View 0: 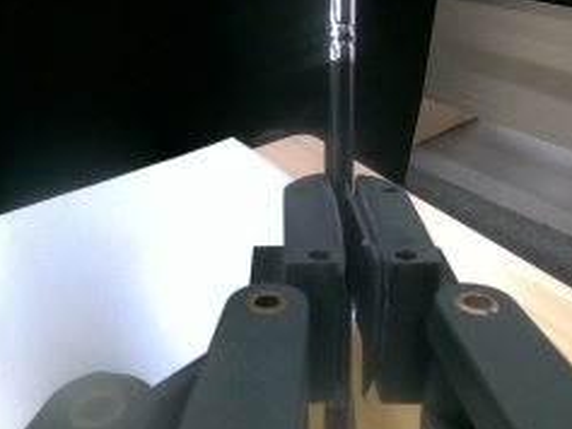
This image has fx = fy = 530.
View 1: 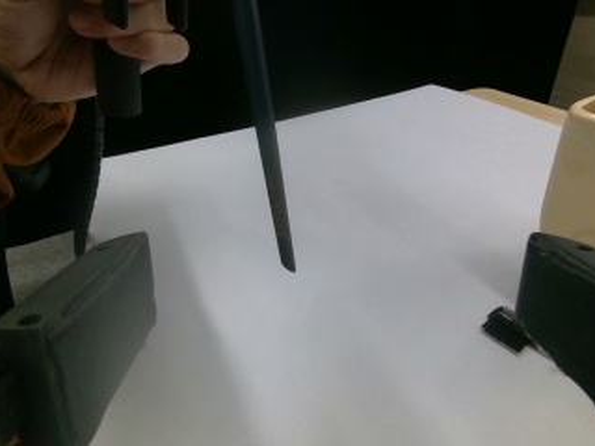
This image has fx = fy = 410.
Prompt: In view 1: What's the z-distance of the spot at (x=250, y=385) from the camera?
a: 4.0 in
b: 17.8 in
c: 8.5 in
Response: c

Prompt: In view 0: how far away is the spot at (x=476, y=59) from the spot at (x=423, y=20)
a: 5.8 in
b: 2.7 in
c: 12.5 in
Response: c

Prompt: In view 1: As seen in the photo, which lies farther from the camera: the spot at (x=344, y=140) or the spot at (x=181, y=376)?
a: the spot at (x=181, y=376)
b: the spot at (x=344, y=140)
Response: b

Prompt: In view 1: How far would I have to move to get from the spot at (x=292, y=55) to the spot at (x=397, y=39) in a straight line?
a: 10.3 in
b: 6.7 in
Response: a

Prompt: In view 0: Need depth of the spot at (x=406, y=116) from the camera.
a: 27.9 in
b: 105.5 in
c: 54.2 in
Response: c

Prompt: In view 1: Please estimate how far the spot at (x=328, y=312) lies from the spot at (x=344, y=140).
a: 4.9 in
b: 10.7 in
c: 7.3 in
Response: b

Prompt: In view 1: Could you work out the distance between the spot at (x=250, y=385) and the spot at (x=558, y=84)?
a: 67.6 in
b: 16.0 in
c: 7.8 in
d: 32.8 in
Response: a

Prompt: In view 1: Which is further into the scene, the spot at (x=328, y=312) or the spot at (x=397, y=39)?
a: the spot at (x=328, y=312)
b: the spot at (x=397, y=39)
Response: b

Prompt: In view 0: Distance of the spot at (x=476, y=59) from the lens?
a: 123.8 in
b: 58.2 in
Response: b

